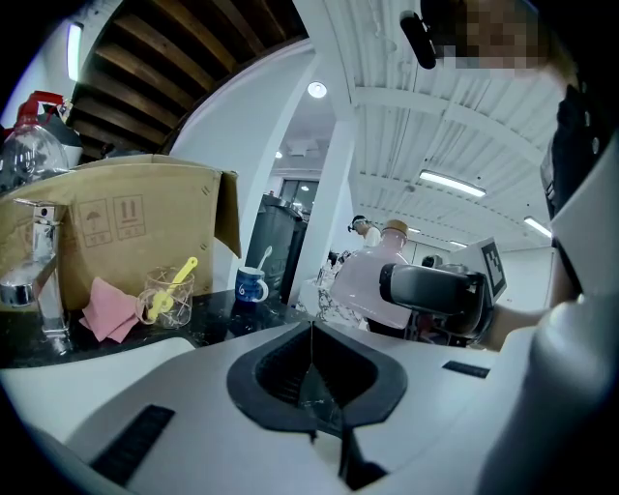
Q1. Please identify which of the spot at pixel (397, 222) and the spot at pixel (333, 138) is nearest the camera. Tell me briefly.
A1. The spot at pixel (397, 222) is nearer.

Q2. The spot at pixel (200, 139) from the spot at pixel (333, 138), distance? Tell me briefly.
A2. roughly 139.0 cm

Q3. Okay, the spot at pixel (302, 243) versus the spot at pixel (200, 139): which one's closer to the camera? Tell me briefly.
A3. The closer one is the spot at pixel (200, 139).

Q4. Given 73 cm, is the spot at pixel (325, 276) nearer the camera than that? True or false?
A4. false

Q5. How far back from the lens is the spot at pixel (331, 309)? Tell me briefly.
A5. The depth is 93.8 cm.

